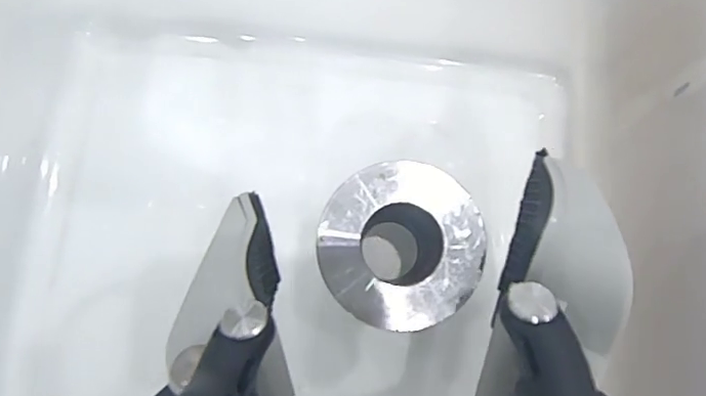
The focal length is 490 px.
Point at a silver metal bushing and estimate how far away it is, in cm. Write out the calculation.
Pixel: (403, 238)
Endpoints: (340, 185), (461, 305)
Size in the image = √((461 − 340)² + (305 − 185)²) = 170 px
True size ≈ 3.8 cm
Depth = focal length × true size ÷ size in the image = 490 × 3.8 ÷ 170 = 11.0 cm
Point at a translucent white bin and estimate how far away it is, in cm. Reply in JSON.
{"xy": [15, 119], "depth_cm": 15.2}
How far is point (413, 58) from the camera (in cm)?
16.8
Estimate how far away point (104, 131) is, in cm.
15.8
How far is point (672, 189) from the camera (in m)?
0.116
